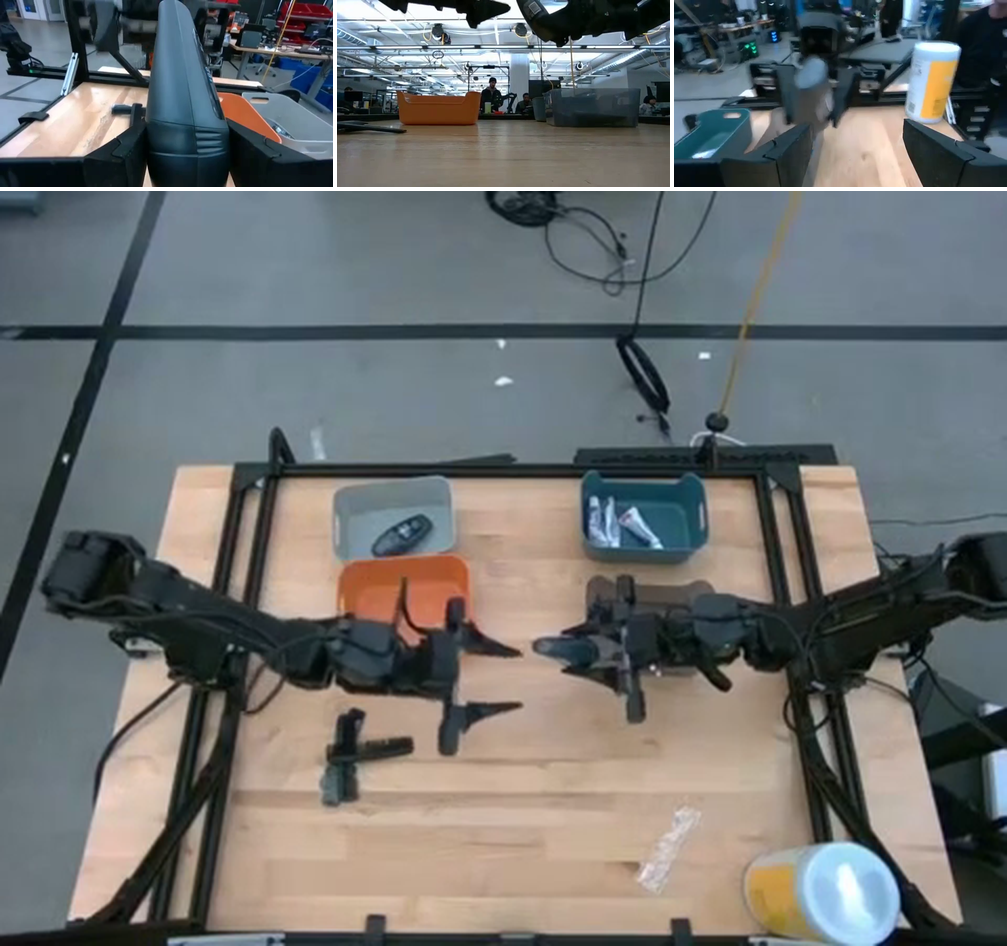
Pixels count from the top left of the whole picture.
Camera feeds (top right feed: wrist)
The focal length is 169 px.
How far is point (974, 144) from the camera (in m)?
0.400
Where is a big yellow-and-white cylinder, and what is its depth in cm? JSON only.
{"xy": [931, 80], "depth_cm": 42.3}
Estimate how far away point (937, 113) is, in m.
0.470
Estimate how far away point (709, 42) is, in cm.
424.6
